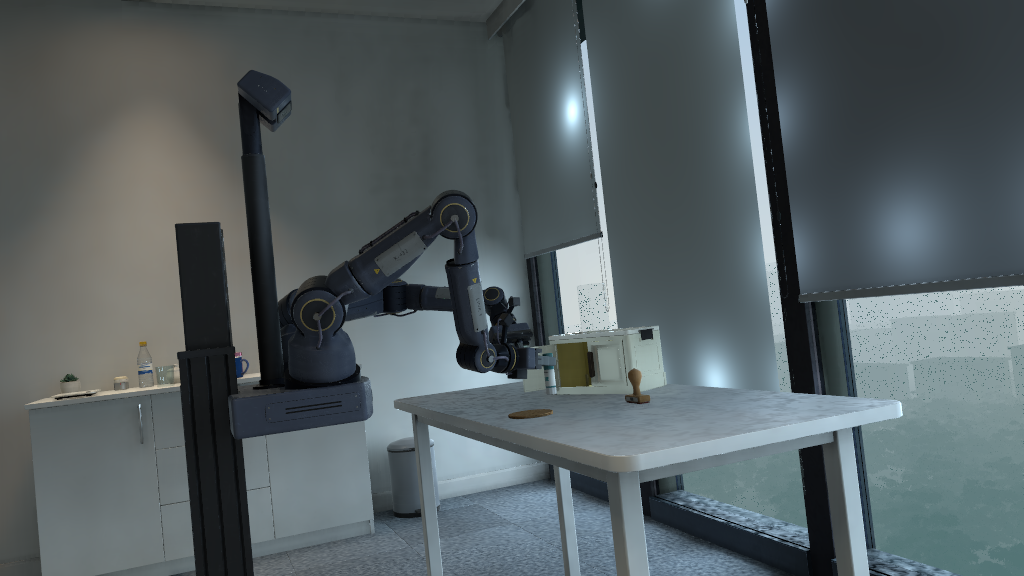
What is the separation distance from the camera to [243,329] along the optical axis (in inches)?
153.30

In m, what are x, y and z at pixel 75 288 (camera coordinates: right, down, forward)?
(-2.087, 0.002, 3.616)

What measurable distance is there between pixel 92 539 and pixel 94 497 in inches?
6.83

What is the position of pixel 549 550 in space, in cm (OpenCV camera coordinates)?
(15.4, 108.0, 311.2)

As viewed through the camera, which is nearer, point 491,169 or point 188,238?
point 188,238

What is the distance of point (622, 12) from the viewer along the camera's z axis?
3.23 m

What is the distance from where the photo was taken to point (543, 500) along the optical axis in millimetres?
3956

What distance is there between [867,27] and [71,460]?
3.36 meters

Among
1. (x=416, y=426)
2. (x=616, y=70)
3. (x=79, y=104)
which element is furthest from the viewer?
(x=79, y=104)

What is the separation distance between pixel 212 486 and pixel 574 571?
1.31 meters

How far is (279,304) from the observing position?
1912 mm

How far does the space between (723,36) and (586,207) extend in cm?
121.2

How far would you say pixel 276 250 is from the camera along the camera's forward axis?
398.7 cm

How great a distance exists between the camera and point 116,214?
370.8cm

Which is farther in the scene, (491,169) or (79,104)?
(491,169)

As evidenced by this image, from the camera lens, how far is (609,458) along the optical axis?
1133 mm

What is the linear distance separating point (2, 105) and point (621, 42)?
289.0cm

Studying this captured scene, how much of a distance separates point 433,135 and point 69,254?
1963mm

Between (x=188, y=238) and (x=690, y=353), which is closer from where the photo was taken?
(x=188, y=238)

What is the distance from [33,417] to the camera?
10.292ft

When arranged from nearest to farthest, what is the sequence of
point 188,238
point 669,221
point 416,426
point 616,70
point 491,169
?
point 188,238
point 416,426
point 669,221
point 616,70
point 491,169

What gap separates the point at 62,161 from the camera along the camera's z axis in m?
3.63

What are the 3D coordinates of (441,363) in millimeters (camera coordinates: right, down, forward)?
(-400, 428, 4288)
